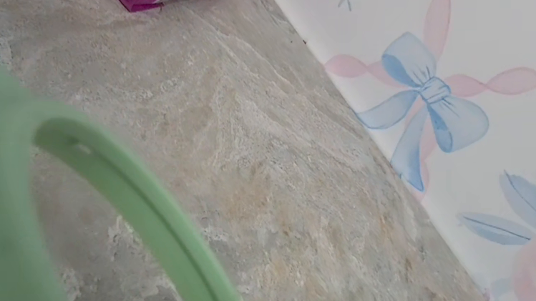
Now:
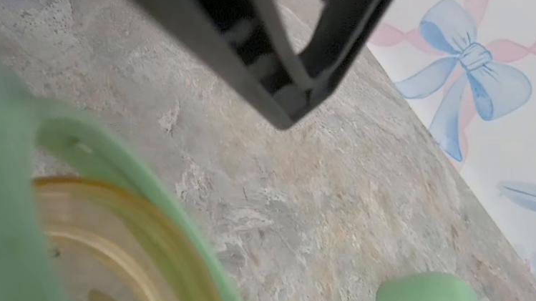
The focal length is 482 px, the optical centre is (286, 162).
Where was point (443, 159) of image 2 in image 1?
[403, 190]
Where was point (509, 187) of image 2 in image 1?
[468, 217]
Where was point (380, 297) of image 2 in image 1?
out of view
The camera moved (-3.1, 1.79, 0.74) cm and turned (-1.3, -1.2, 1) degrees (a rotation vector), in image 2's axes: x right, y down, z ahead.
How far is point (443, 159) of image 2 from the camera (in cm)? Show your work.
Same point in image 1: (403, 190)
Lens distortion: small
Without the rotation = (403, 190) rotated by (1.3, 1.2, -1) degrees = (414, 177)
Shift in x = 414 - 443 = -29 px
Pixels from centre = 414 - 286 = 128 px
Depth = (focal length · move right - pixels from centre · move ahead) / shift = (482 · (-3.1) - 128 · 0.74) / (-29) = (-1494.2 - 94.72) / (-29) = -1588.92 / (-29) = 54.8 cm
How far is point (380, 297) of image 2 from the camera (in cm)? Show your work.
Same point in image 1: out of view, so can't triangulate
Depth by eye ≈ 32.6 cm
